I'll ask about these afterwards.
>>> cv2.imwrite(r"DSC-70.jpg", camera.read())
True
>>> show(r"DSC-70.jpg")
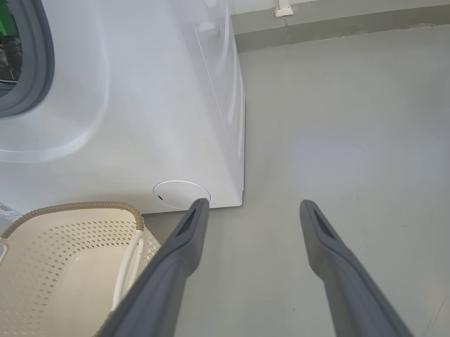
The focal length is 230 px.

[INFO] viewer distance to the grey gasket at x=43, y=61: 25.8 centimeters
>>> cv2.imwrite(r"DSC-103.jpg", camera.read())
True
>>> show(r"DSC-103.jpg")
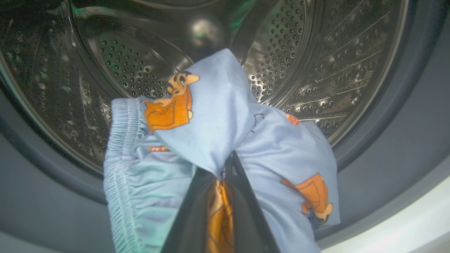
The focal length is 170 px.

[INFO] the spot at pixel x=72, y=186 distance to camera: 14.1 centimeters
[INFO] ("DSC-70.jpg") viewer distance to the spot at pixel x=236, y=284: 37.9 centimeters
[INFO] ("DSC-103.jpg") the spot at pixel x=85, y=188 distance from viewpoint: 15.0 centimeters
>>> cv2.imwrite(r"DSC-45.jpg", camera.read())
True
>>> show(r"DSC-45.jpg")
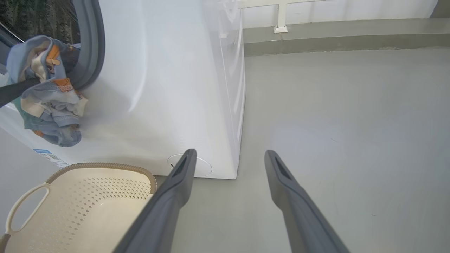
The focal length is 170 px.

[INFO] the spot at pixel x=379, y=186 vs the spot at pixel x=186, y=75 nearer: the spot at pixel x=186, y=75
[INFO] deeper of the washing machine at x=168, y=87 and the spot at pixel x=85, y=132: the spot at pixel x=85, y=132
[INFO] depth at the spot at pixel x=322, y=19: 86.6 centimeters
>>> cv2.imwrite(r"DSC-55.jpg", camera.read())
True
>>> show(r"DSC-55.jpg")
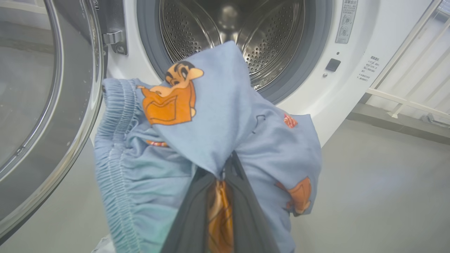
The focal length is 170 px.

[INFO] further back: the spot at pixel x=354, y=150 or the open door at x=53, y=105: the spot at pixel x=354, y=150
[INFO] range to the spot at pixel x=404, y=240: 55.1 centimeters
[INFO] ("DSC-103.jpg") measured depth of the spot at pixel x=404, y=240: 14.7 centimeters
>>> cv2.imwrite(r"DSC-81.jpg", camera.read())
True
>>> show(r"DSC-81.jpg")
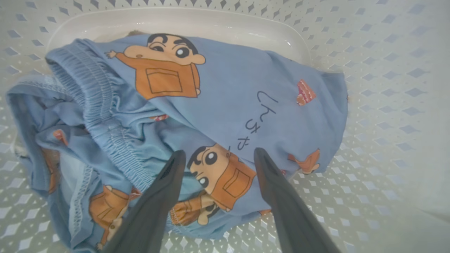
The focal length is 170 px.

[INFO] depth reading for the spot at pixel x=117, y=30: 12.9 centimeters
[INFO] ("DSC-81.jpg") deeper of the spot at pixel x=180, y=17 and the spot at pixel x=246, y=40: the spot at pixel x=246, y=40
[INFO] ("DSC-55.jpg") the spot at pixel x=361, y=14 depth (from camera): 25.9 centimeters
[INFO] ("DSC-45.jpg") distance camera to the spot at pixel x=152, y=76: 22.5 centimeters
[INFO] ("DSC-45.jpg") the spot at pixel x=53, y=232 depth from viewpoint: 34.1 centimeters
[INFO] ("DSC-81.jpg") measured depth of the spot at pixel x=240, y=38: 16.2 centimeters
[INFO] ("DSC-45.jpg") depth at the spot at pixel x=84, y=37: 21.2 centimeters
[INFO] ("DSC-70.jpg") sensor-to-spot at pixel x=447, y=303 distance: 28.5 centimeters
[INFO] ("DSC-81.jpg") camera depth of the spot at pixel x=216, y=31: 15.4 centimeters
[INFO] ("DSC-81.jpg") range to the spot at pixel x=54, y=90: 11.5 centimeters
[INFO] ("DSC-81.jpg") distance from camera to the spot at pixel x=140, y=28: 13.4 centimeters
